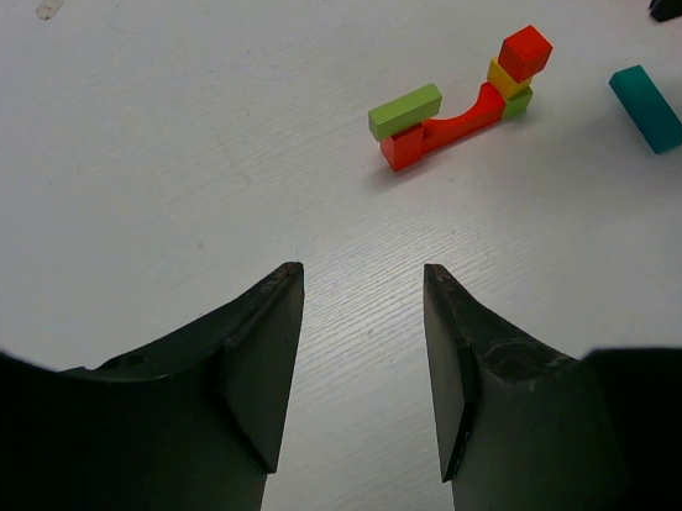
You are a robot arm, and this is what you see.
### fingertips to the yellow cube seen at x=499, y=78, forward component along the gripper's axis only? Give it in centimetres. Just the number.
23.7

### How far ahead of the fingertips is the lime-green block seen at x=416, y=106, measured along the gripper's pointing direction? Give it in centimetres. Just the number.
18.2

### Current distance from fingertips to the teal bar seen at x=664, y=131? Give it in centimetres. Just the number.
33.7

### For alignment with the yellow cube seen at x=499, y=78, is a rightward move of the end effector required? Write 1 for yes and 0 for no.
1

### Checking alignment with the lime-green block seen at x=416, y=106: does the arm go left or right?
right

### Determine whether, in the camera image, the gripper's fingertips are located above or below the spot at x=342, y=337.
above

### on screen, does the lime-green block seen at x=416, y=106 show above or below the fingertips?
above

